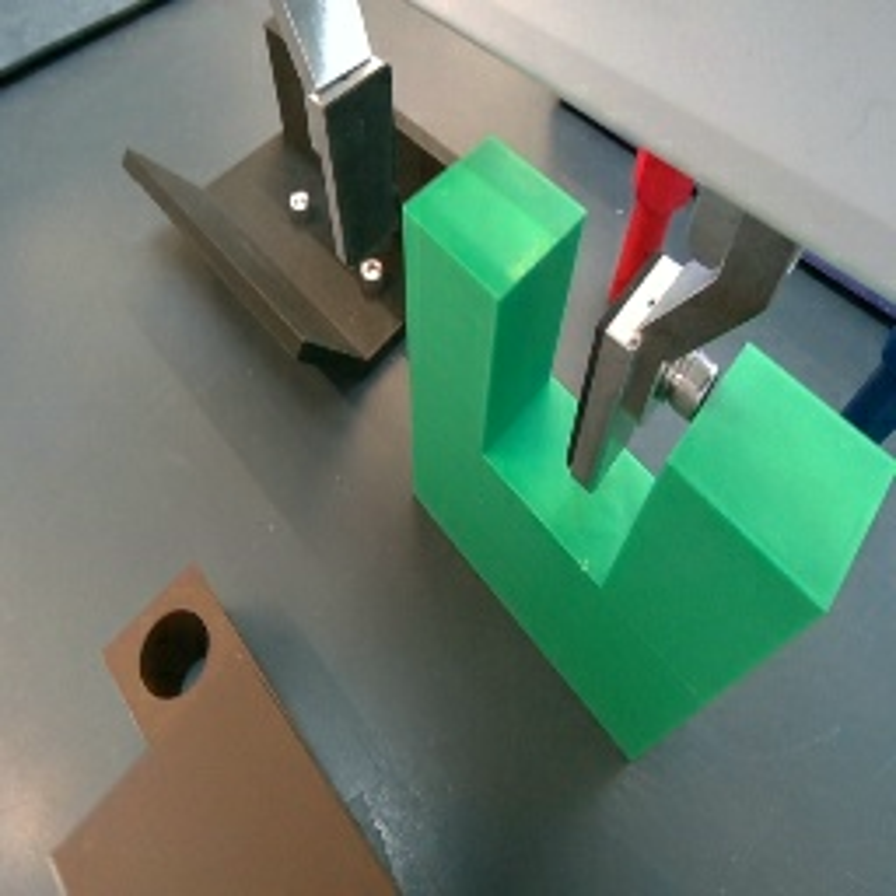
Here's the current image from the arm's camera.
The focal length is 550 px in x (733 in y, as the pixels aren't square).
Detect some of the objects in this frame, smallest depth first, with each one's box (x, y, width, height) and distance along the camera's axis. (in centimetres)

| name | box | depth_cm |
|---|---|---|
| brown block with hole | [52, 570, 344, 326] | 7.3 |
| green U-shaped block | [406, 140, 486, 616] | 12.1 |
| red plastic object | [609, 150, 84, 151] | 20.2 |
| black angled bracket | [122, 21, 326, 347] | 26.0 |

